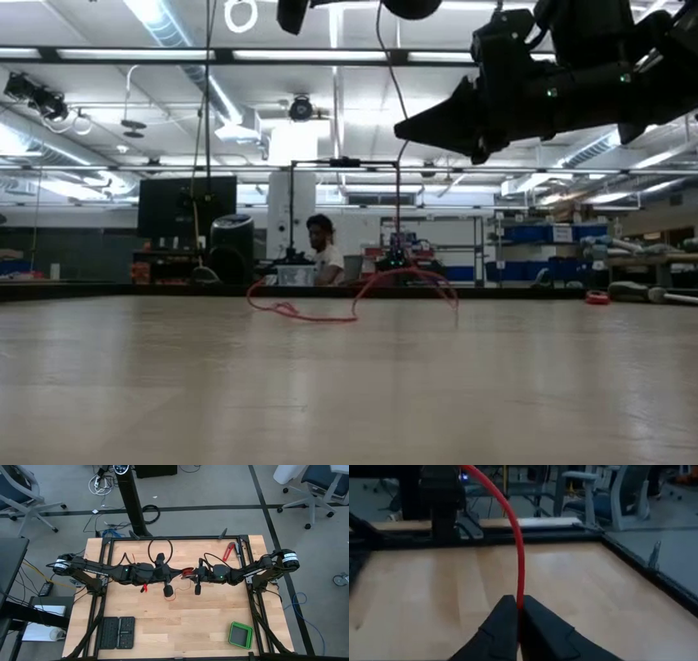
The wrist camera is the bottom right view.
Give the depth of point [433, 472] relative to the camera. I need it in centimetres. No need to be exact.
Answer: That's 48 centimetres.
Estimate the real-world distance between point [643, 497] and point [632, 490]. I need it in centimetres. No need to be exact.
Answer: About 13 centimetres, straight-line.
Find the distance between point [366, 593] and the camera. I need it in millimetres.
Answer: 393 millimetres from the camera.
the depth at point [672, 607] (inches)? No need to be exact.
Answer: 18 inches from the camera.
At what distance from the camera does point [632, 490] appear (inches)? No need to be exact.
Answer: 78 inches from the camera.
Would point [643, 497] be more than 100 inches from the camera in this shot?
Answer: no
